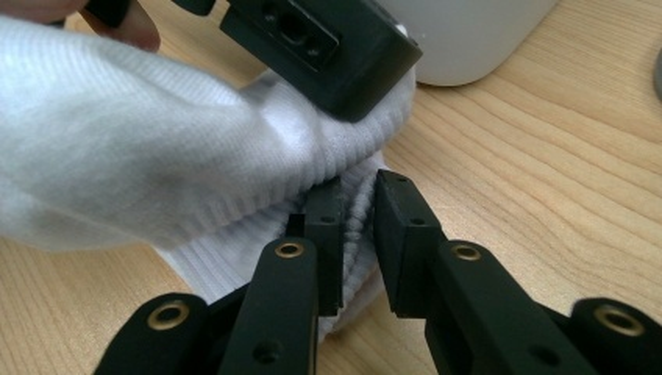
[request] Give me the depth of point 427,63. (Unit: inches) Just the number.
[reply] 5.4
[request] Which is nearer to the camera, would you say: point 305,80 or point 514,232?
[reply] point 305,80
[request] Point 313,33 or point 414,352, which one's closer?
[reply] point 313,33
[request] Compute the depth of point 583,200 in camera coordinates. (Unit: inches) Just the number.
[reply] 4.7
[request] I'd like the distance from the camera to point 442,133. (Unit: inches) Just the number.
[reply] 5.5
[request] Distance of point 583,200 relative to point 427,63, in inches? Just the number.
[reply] 3.0
